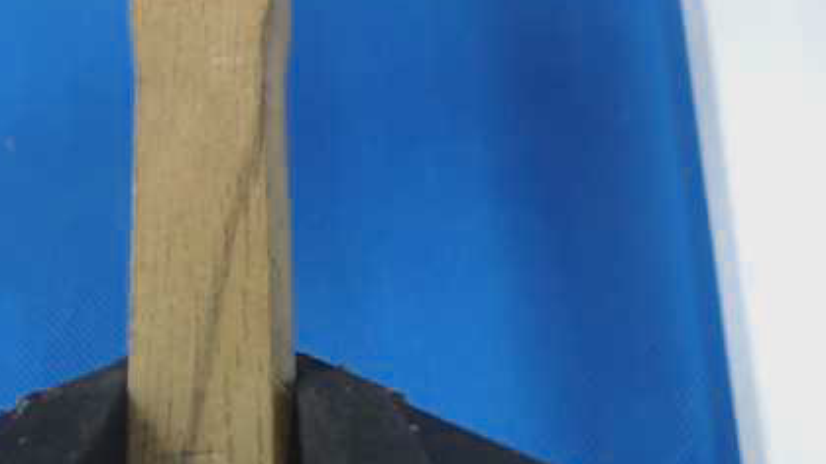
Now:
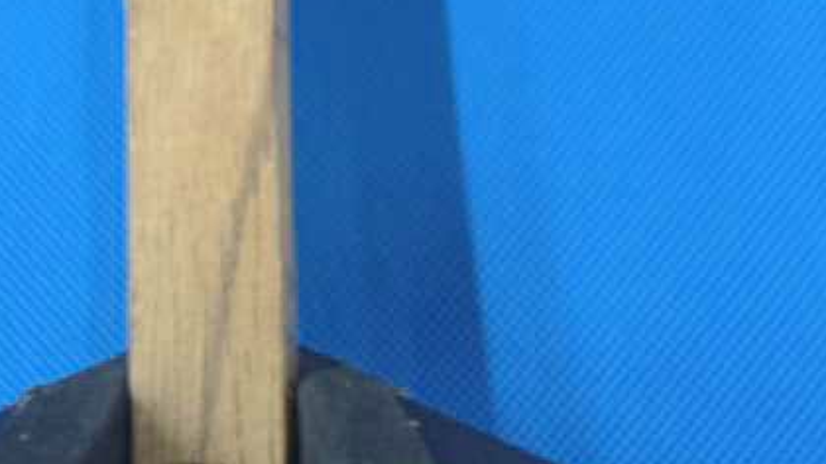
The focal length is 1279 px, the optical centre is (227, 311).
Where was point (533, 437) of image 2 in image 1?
out of view
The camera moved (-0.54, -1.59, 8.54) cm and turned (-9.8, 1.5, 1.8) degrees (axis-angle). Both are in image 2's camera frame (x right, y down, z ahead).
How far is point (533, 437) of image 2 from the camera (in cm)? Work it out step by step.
In image 1: out of view, so can't triangulate
Depth by eye ~ 16.7 cm
